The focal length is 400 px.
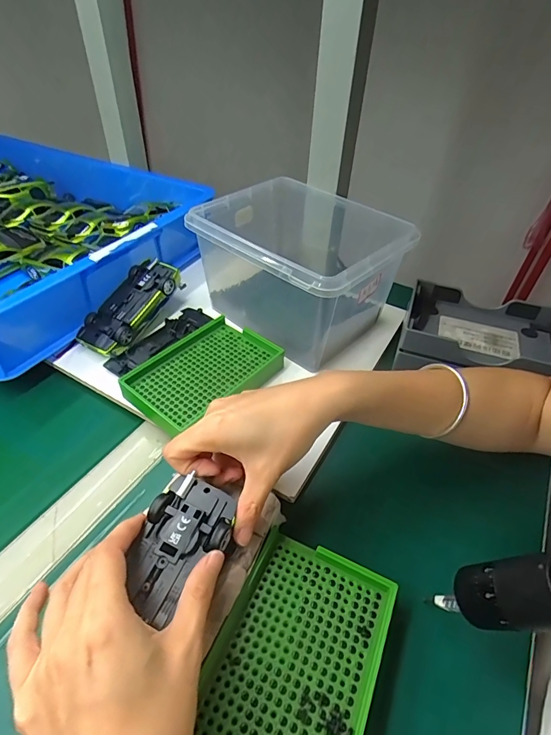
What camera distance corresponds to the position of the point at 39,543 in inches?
11.61

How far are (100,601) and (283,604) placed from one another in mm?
122

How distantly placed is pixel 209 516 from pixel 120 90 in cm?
62.6

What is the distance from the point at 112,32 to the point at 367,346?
1.762ft

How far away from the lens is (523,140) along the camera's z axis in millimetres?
552

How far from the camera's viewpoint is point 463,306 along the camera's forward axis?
0.45 metres

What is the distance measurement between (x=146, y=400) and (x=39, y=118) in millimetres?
652

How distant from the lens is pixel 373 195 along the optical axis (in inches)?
29.04

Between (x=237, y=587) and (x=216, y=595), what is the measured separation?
0.01 meters

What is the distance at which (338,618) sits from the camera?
254 millimetres

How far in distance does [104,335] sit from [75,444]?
0.12m

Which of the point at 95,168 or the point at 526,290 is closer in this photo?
the point at 95,168

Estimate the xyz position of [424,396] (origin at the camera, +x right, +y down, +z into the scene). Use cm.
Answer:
(10.8, 2.1, 28.8)

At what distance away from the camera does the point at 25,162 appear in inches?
29.67

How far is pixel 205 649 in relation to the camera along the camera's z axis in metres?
0.22

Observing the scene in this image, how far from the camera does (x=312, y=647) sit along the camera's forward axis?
0.24m

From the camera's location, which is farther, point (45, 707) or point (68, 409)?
point (68, 409)

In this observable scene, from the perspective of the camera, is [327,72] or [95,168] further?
[95,168]

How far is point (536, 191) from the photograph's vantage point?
74.6cm

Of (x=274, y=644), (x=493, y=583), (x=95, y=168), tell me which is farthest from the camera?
(x=95, y=168)

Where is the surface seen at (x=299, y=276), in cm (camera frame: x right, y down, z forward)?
(2.1, -7.7, 33.8)

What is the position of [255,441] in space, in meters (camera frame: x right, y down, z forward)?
(-0.013, 0.047, 0.252)

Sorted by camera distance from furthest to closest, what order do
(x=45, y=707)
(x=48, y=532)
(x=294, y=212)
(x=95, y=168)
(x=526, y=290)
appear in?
(x=526, y=290), (x=95, y=168), (x=294, y=212), (x=48, y=532), (x=45, y=707)
